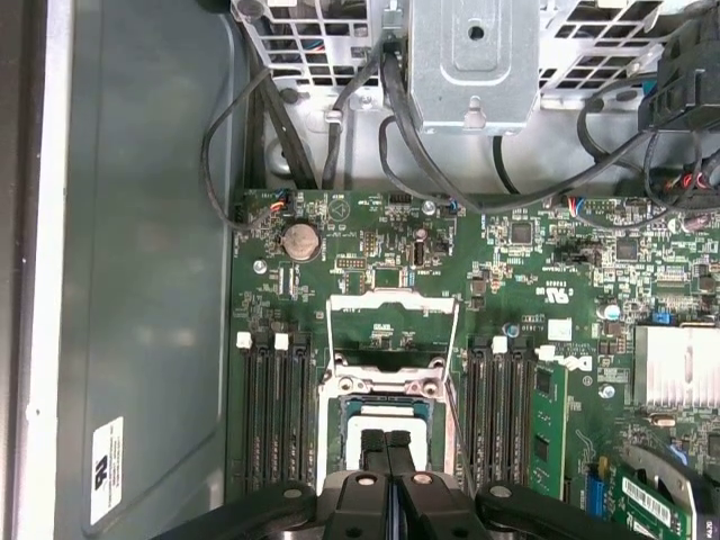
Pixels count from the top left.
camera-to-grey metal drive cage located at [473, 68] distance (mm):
169
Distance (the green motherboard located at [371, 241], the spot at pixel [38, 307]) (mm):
171
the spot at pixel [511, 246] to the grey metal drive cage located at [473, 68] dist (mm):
110
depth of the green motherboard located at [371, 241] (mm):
252
